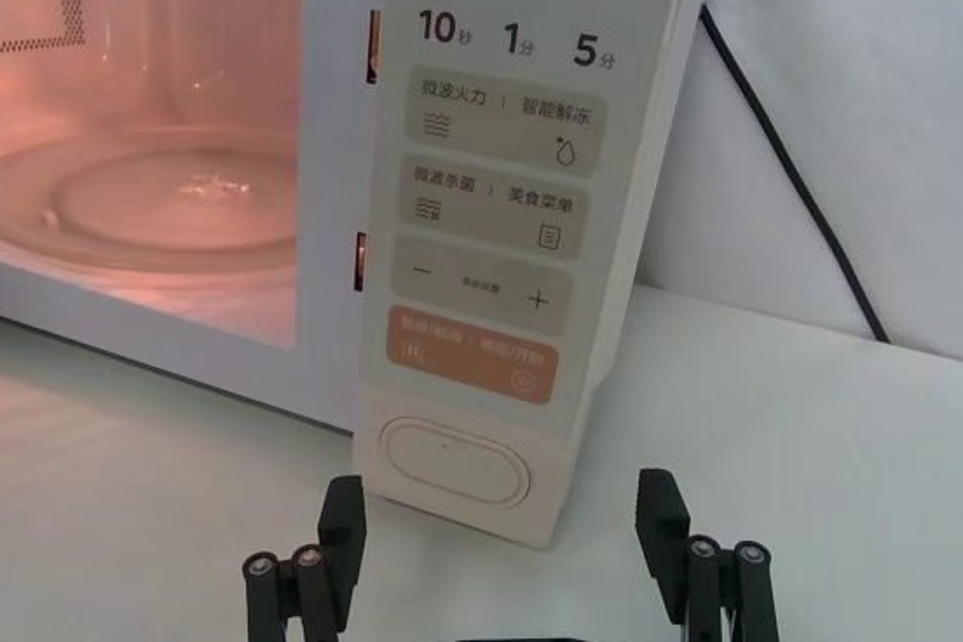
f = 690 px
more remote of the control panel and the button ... The button
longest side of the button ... 5.7 cm
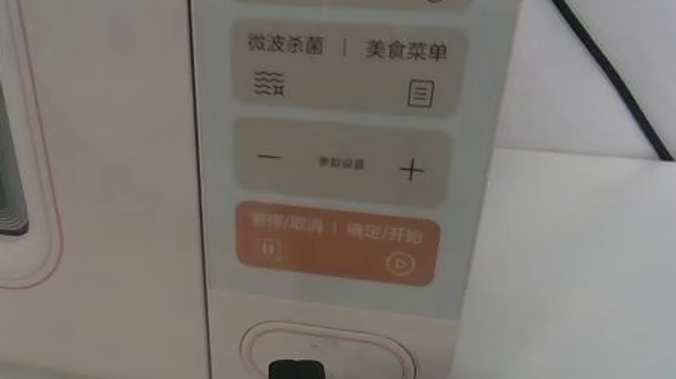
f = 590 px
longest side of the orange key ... 5.9 cm
